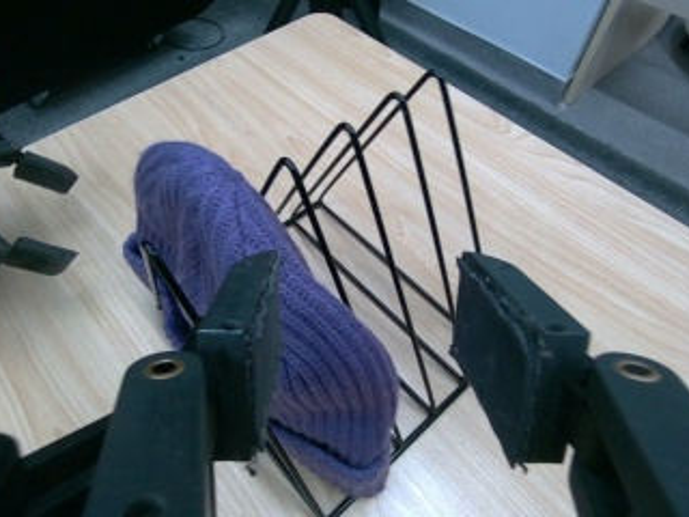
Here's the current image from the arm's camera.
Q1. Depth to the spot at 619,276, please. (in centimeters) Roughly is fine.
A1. The spot at 619,276 sits about 37 centimeters away.

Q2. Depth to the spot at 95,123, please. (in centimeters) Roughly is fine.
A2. The spot at 95,123 sits about 46 centimeters away.

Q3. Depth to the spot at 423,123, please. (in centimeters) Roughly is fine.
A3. The spot at 423,123 sits about 47 centimeters away.

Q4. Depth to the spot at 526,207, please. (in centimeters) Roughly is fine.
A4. The spot at 526,207 sits about 41 centimeters away.

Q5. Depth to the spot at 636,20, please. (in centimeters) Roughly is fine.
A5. The spot at 636,20 sits about 136 centimeters away.

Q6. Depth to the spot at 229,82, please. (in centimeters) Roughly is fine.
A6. The spot at 229,82 sits about 50 centimeters away.

